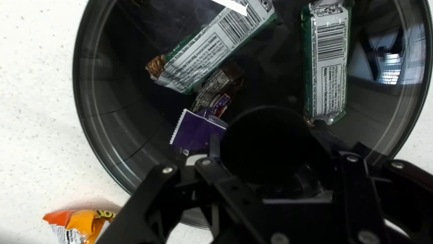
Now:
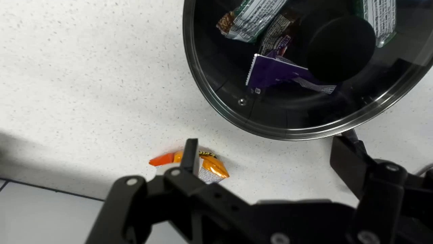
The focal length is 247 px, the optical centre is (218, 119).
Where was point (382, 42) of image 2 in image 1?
[331, 119]
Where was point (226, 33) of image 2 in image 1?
[156, 78]
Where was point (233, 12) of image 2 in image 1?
[165, 56]
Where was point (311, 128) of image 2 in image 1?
hidden
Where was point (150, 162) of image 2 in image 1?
[44, 217]
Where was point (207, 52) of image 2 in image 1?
[130, 96]
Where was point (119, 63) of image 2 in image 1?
[17, 88]
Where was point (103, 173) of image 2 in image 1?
out of view
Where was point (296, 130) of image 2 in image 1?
hidden
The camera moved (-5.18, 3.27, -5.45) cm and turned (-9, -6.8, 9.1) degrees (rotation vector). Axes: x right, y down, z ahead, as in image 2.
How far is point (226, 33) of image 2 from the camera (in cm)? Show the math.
Match in image 1: (156, 78)
Lens distortion: small
Without the rotation = (156, 78) rotated by (9, 6.8, -9.1) degrees = (176, 47)
Parallax in x = 176 - 226 = -50 px
Pixels from centre = 176 - 218 = -42 px
Depth = (focal length × move right - pixels from centre × move ahead) / parallax = (247 × (-5.18) - (-42) × (-5.45)) / (-50) = (-1279.46 - 228.9) / (-50) = -1508.36 / (-50) = 30.2 cm
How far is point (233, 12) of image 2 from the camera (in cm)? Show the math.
Match in image 1: (165, 56)
Lens distortion: small
Without the rotation = (165, 56) rotated by (9, 6.8, -9.1) degrees = (180, 22)
Parallax in x = 180 - 233 = -53 px
Pixels from centre = 180 - 218 = -38 px
Depth = (focal length × move right - pixels from centre × move ahead) / parallax = (247 × (-5.18) - (-38) × (-5.45)) / (-53) = (-1279.46 - 207.1) / (-53) = -1486.56 / (-53) = 28.0 cm
